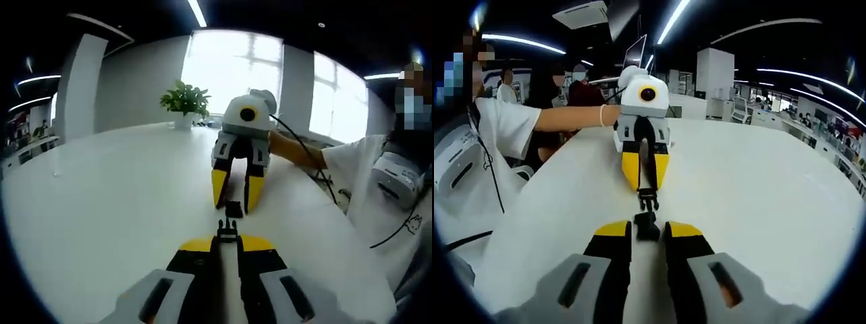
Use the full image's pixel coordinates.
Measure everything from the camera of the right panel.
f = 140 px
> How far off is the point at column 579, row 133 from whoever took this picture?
15.0 in
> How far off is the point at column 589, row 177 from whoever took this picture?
7.8 in
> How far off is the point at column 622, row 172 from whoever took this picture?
8.3 in
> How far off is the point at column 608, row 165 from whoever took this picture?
9.0 in
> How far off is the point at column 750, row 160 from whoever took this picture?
9.7 in
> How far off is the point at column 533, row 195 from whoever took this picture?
5.9 in
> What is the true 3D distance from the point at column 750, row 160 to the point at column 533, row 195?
15.6 in
